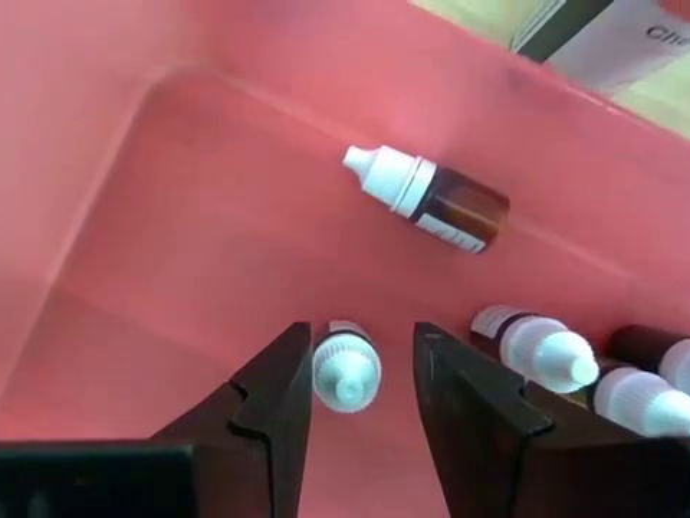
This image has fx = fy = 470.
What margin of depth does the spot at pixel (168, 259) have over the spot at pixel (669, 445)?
10.6cm
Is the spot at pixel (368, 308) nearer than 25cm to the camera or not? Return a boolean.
true
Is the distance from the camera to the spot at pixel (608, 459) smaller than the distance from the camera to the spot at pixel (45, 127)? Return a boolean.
true
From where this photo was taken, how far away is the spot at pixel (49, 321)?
14.2cm
